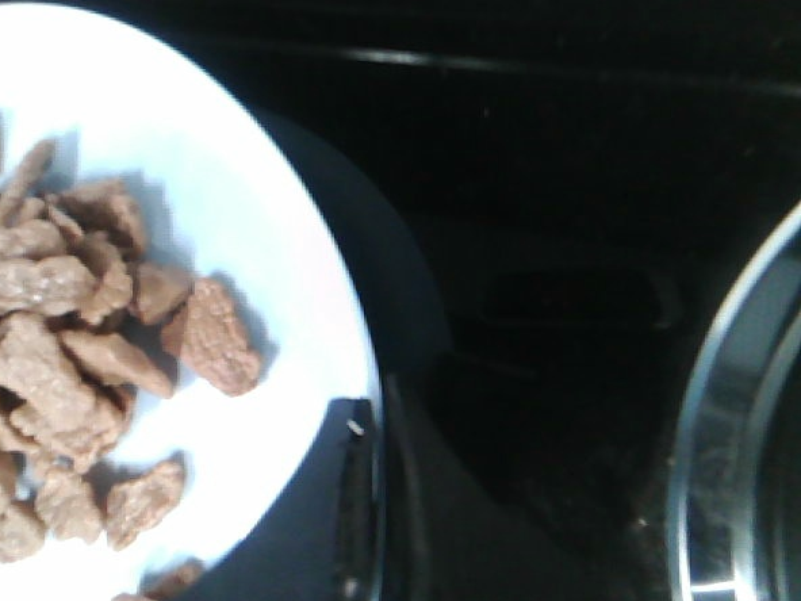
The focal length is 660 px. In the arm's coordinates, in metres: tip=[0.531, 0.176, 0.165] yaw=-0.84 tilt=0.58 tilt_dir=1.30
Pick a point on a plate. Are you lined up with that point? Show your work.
Plate: pixel (131, 111)
Where the gripper would land: (427, 425)
Error right in the picture ≈ -0.053 m
Error up in the picture ≈ 0.068 m
Picture right, in the arm's axes = (cos(yaw), sin(yaw)) = (cos(-0.84), sin(-0.84)) = (0.667, -0.745)
Picture up, in the arm's axes = (-sin(yaw), cos(yaw)) = (0.745, 0.667)
Move = error right * picture right + error up * picture up = -0.053 * (0.667, -0.745) + 0.068 * (0.745, 0.667) = (0.015, 0.085) m
Target = tip + move = (0.531, 0.176) + (0.015, 0.085) = (0.546, 0.261) m
Distance to move = sqrt(0.015^2 + 0.085^2) = 0.086 m
Lined up (within 0.02 m)? 0.086 >= 0.02, so no
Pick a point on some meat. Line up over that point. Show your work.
Meat: pixel (207, 335)
Where the gripper would land: (427, 425)
Error right in the picture ≈ -0.040 m
Error up in the picture ≈ 0.021 m
Picture right, in the arm's axes = (cos(yaw), sin(yaw)) = (cos(-0.84), sin(-0.84)) = (0.667, -0.745)
Picture up, in the arm's axes = (-sin(yaw), cos(yaw)) = (0.745, 0.667)
Move = error right * picture right + error up * picture up = -0.040 * (0.667, -0.745) + 0.021 * (0.745, 0.667) = (-0.011, 0.044) m
Target = tip + move = (0.531, 0.176) + (-0.011, 0.044) = (0.520, 0.220) m
Distance to move = sqrt((-0.011)^2 + 0.044^2) = 0.045 m
Lined up before moving (within 0.02 m)? 0.045 >= 0.02, so no
